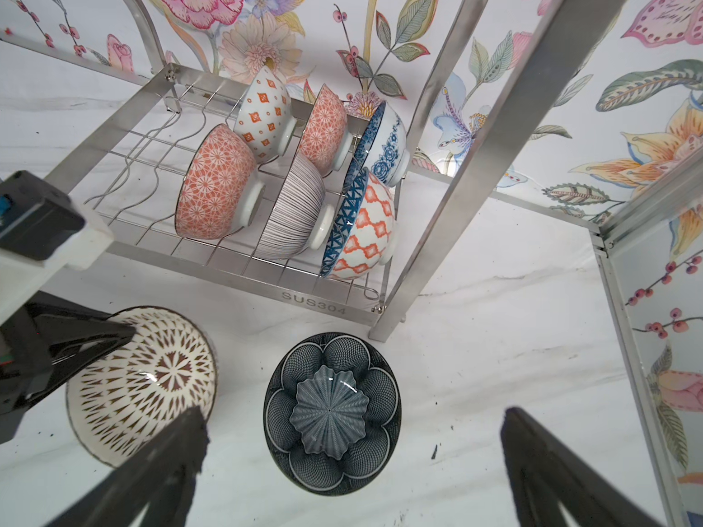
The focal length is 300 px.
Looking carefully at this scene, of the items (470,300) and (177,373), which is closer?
(177,373)

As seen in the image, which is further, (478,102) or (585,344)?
(478,102)

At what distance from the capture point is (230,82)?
443 mm

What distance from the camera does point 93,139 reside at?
343 mm

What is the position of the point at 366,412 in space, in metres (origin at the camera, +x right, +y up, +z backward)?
(0.014, -0.130, -0.290)

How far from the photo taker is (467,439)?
1.032 ft

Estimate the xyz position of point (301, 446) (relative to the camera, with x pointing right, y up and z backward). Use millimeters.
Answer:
(-44, -147, -267)

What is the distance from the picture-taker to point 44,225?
0.497 feet

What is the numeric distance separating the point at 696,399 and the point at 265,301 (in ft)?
1.748

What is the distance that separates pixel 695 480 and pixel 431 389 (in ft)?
1.083

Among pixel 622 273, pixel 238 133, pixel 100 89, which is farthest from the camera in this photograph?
pixel 622 273

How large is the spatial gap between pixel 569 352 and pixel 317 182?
36.7 centimetres

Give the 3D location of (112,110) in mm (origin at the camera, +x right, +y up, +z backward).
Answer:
(-371, 223, -460)

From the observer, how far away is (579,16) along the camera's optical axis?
0.103m

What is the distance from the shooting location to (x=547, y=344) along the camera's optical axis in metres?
0.384

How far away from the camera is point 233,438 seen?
0.282 metres

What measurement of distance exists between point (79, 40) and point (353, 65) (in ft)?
1.633

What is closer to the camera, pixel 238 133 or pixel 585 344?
pixel 238 133

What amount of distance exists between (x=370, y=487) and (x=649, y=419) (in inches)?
14.25

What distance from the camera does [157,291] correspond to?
13.04 inches

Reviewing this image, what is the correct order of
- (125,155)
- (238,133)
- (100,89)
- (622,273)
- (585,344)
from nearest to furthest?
1. (238,133)
2. (585,344)
3. (125,155)
4. (100,89)
5. (622,273)

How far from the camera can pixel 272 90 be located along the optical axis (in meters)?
0.339

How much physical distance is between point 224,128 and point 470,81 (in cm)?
35.8
